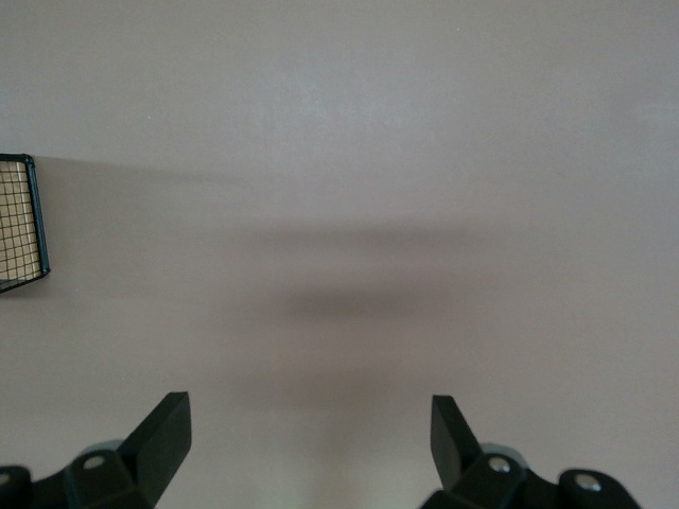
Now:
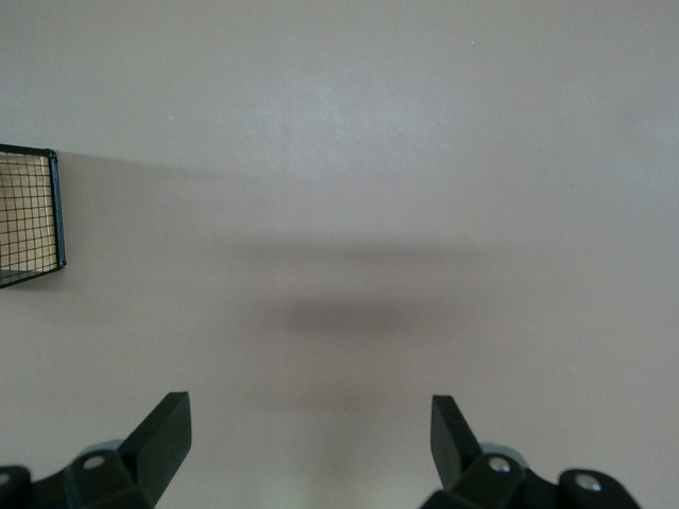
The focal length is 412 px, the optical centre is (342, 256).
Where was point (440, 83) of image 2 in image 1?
[426, 72]
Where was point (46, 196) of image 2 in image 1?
[24, 203]
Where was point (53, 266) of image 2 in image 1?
[36, 274]
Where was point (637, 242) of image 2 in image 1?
[631, 230]
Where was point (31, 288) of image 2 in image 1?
[15, 297]
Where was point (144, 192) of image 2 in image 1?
[126, 195]
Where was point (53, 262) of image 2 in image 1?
[36, 270]
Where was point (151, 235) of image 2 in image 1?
[135, 239]
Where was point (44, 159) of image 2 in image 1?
[20, 165]
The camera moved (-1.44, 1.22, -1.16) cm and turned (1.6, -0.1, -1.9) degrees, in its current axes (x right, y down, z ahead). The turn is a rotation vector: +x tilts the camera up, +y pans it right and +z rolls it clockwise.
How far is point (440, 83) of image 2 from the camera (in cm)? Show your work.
Same point in image 1: (426, 72)
Lens distortion: small
Without the rotation = (426, 72) rotated by (-1.6, 0.1, 1.9) degrees = (432, 88)
Disparity in x = 432 - 440 = -8 px, too small to triangulate
Estimated depth ~ 52.2 cm
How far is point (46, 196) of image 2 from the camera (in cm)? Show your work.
Same point in image 1: (24, 203)
Lens distortion: small
Without the rotation = (24, 203) rotated by (-1.6, 0.1, 1.9) degrees = (28, 204)
Disparity in x = 28 - 46 = -18 px
Pixels from centre = 28 - 342 = -314 px
Depth = (focal length * move right - pixels from centre * move ahead) / disparity = (412 * (-1.44) - (-314) * (-1.16)) / (-18) = (-593.28 - 364.24) / (-18) = -957.52 / (-18) = 53.2 cm
